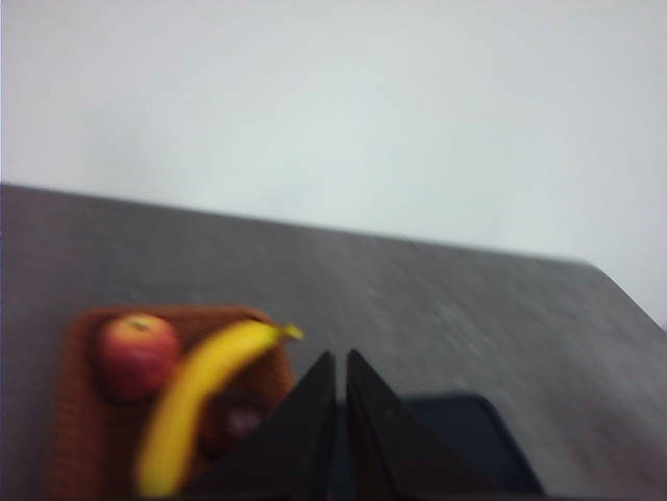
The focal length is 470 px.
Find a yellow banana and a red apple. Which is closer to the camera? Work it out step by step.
Yellow banana: at (235, 347), depth ≈ 46.8 cm
Red apple: at (140, 344), depth ≈ 41.6 cm
Compare the depths: 41.6 < 46.8
Answer: red apple
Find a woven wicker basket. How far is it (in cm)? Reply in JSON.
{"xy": [96, 432], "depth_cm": 40.3}
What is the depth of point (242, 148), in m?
0.692
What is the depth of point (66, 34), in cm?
54.6
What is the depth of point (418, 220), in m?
0.885
